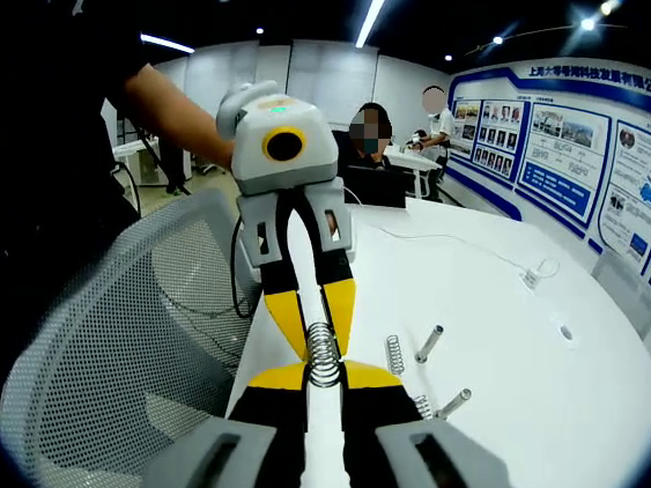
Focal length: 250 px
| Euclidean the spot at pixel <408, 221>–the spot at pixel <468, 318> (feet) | 1.2 |
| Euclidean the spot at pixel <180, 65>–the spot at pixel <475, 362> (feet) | 20.7 |
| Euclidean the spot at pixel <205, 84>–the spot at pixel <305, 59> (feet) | 7.1 |
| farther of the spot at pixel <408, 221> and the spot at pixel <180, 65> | spot at pixel <180, 65> |
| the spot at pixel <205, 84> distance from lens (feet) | 12.6 |
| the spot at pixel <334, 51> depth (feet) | 11.8 |
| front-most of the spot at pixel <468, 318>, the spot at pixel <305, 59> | spot at pixel <468, 318> |
